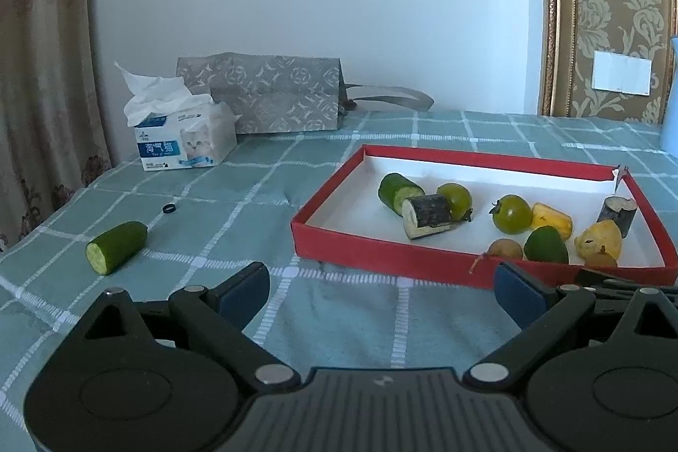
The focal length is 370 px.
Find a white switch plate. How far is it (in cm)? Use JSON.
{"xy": [624, 74], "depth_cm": 69.8}
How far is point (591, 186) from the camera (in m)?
0.376
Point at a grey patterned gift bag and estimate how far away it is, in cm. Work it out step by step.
Pixel: (278, 94)
Edge pixels: (302, 131), (306, 57)
Size in the image = √((306 − 302)² + (131 − 57)²) = 74 px
True size ≈ 11.6 cm
Depth = focal length × true size / size in the image = 370 × 11.6 / 74 = 58.0 cm
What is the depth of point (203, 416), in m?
0.046
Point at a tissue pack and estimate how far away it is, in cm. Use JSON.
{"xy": [194, 138], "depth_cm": 44.5}
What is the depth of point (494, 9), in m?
0.752
